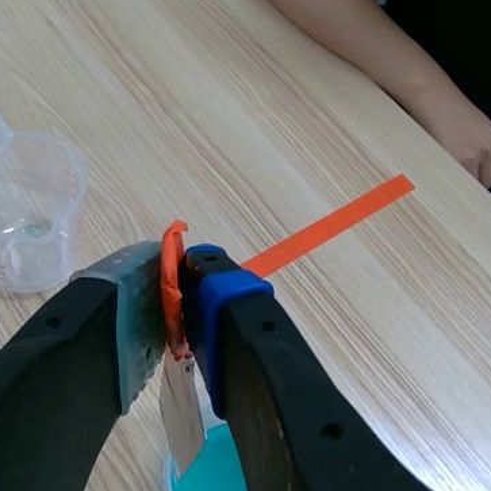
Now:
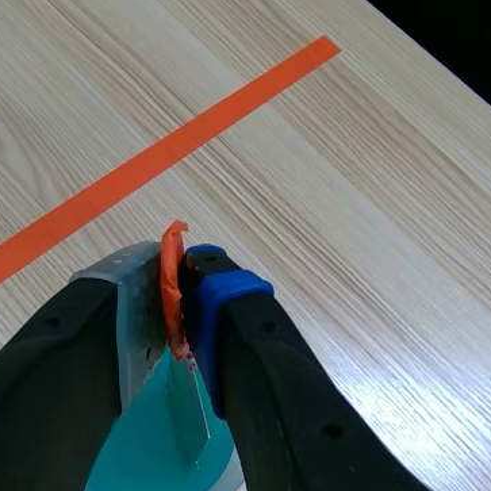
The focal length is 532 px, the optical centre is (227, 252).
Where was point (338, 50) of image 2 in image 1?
[413, 187]
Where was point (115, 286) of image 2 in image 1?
on the gripper
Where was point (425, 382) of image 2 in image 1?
[467, 485]
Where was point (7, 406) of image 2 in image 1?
on the gripper
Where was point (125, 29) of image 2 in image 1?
[239, 158]
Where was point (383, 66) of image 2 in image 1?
[451, 204]
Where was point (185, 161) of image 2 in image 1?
[279, 272]
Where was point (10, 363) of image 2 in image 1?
on the gripper
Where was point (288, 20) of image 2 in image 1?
[372, 159]
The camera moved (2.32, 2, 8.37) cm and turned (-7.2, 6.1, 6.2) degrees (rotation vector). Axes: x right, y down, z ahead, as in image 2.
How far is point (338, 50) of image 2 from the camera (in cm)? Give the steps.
Same point in image 1: (413, 187)
Lens distortion: small
Without the rotation = (413, 187) rotated by (7.2, -6.1, -6.2) degrees = (344, 104)
Shift in y = 104 - 50 = 54 px
Pixels from centre = 104 - 252 = -148 px
Depth = (focal length * move down - pixels from centre * move ahead) / shift = (532 * 2 - (-148) * 8.37) / 54 = (1064 - (-1238.76)) / 54 = 2302.76 / 54 = 42.6 cm
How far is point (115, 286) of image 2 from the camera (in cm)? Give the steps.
Same point in image 1: it moves with the camera, so can't triangulate
Estimated depth ~ 10.0 cm
